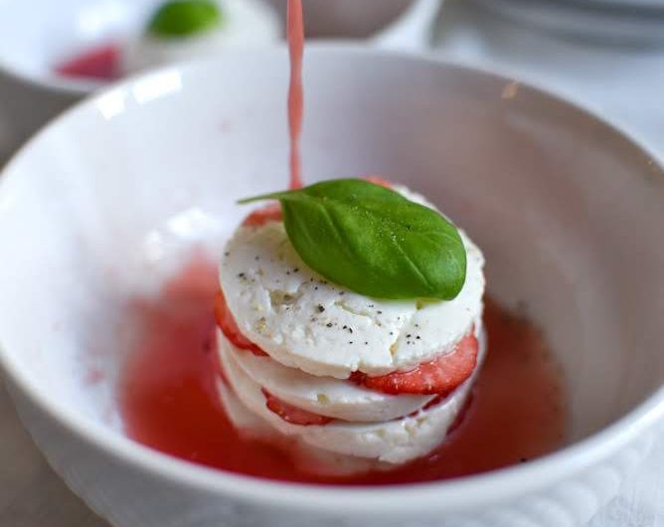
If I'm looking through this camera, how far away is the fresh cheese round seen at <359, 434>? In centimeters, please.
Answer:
around 28.6 centimeters
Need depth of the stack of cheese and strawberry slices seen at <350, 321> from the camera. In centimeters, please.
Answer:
around 27.8 centimeters
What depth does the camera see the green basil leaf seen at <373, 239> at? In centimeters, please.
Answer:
around 27.5 centimeters
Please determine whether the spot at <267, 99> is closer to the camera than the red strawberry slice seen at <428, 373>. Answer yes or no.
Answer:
no
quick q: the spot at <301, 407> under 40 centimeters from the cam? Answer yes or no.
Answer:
yes
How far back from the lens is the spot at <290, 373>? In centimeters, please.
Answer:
around 28.6 centimeters
